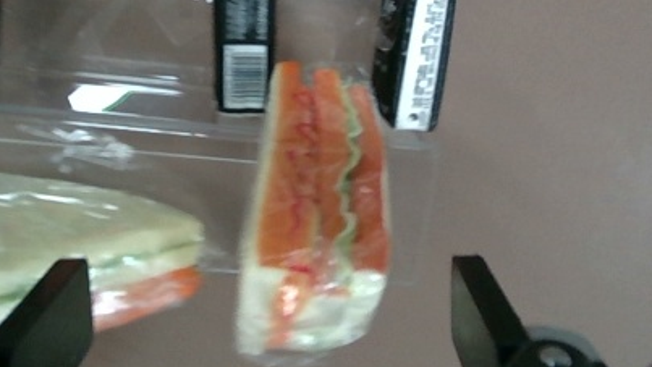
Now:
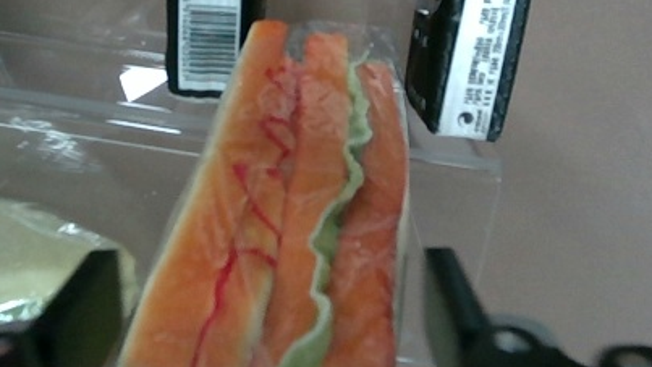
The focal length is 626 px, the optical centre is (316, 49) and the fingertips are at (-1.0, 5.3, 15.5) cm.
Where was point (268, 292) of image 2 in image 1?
[319, 214]
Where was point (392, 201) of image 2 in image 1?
[377, 165]
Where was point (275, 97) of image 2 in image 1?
[302, 111]
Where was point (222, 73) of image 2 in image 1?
[254, 96]
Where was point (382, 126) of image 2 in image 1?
[366, 124]
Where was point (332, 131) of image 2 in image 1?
[338, 129]
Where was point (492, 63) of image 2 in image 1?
[429, 81]
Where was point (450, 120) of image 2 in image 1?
[403, 119]
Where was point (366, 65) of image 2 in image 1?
[352, 87]
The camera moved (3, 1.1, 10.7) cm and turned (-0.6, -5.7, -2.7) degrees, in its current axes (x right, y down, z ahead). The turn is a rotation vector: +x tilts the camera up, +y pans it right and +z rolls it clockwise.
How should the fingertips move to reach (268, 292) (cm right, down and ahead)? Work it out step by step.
In image 1: (319, 214)
Lens distortion: small
Corrected for the turn = (319, 214) rotated by (0.6, 5.7, 2.7) degrees = (374, 209)
Shift in x = 374 − 268 = 106 px
Pixels from centre = 374 − 316 = 58 px
Depth = (focal length × move right − pixels from centre × move ahead) ÷ shift = (626 × 3 − 58 × 10.7) ÷ 106 = (1878 − 620.6) ÷ 106 = 1257.4 ÷ 106 = 11.9 cm
Right of the camera = (x − centre x) × depth ÷ focal length = (268 − 316) × 11.9 ÷ 626 = -0.9 cm
Down from the camera = (y − centre y) × depth ÷ focal length = (292 − 49) × 11.9 ÷ 626 = 4.6 cm
Offset = (right, down, depth) − fingertips = (-0.9, 4.6, 11.9) − (-1.0, 5.3, 15.5) = (0.1, -0.7, -3.6) cm
Would the fingertips close on that exact spot? maybe
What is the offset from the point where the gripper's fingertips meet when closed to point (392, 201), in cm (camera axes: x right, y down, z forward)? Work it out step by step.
In image 1: (377, 165)
Lens distortion: small
Corrected for the turn = (377, 165) rotated by (0.6, 5.7, 2.7) degrees = (435, 164)
Shift in x = 435 − 392 = 43 px
Pixels from centre = 435 − 316 = 119 px
Depth = (focal length × move right − pixels from centre × move ahead) ÷ shift = (626 × 3 − 119 × 10.7) ÷ 43 = (1878 − 1273.3) ÷ 43 = 604.7 ÷ 43 = 14.1 cm
Right of the camera = (x − centre x) × depth ÷ focal length = (392 − 316) × 14.1 ÷ 626 = 1.7 cm
Down from the camera = (y − centre y) × depth ÷ focal length = (201 − 49) × 14.1 ÷ 626 = 3.4 cm
Offset = (right, down, depth) − fingertips = (1.7, 3.4, 14.1) − (-1.0, 5.3, 15.5) = (2.7, -1.9, -1.4) cm
Would the fingertips close on that exact spot? no
